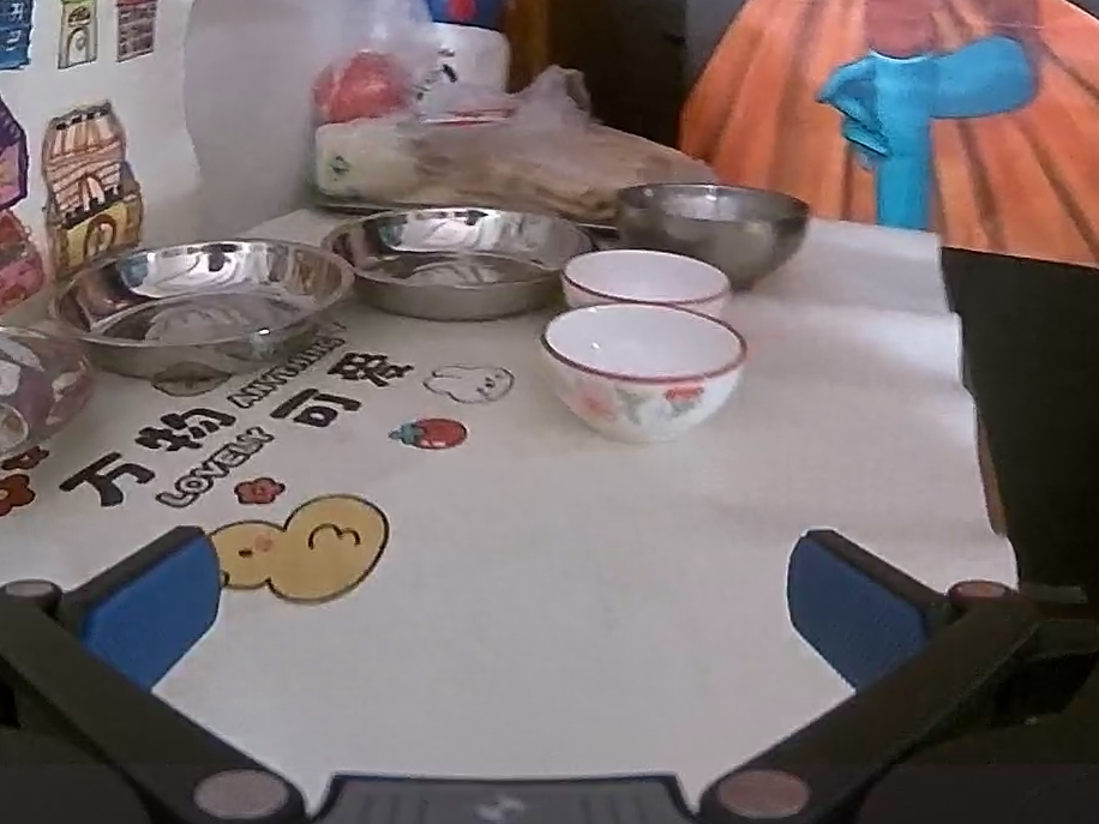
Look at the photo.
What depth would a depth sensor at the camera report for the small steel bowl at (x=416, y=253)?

574 millimetres.

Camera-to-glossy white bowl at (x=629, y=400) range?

343 millimetres.

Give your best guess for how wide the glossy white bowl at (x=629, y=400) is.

77 millimetres.

